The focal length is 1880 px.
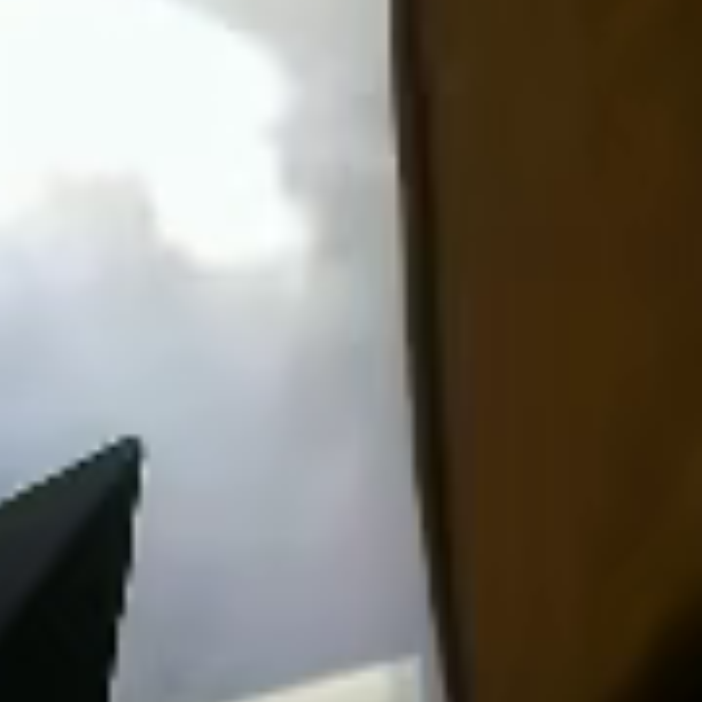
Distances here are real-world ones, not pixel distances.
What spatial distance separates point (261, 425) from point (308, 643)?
0.029 m

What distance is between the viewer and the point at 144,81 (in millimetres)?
236

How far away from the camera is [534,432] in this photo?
0.810ft

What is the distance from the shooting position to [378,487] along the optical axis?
25.5 cm

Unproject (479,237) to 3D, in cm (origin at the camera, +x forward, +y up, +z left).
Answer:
(24.5, 1.5, -1.7)

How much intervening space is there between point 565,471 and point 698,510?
0.019 metres

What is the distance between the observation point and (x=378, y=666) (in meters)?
0.255

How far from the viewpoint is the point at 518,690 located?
9.74 inches

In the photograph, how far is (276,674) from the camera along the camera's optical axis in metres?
0.248

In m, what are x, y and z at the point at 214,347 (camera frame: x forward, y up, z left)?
(0.243, 0.001, 0.017)

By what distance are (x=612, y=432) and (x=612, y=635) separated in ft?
0.087

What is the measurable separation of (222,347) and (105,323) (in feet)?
0.053

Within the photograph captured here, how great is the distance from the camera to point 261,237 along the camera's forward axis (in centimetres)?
24.5

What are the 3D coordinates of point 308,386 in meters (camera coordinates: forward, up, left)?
(0.249, -0.005, 0.006)

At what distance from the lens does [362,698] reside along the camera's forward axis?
254 millimetres

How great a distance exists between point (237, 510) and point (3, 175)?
2.08 inches

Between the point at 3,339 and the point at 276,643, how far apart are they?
0.178 feet

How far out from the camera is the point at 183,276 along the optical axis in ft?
0.788
